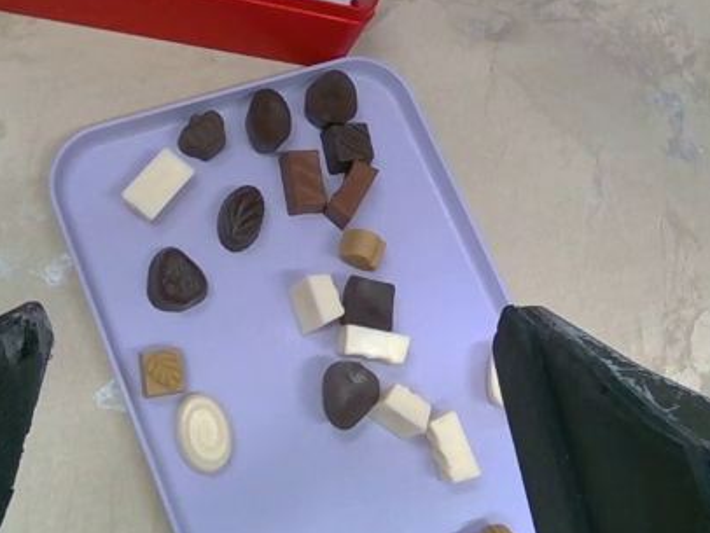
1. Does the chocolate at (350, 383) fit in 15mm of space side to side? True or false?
False
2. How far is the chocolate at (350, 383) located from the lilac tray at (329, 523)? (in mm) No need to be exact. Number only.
71
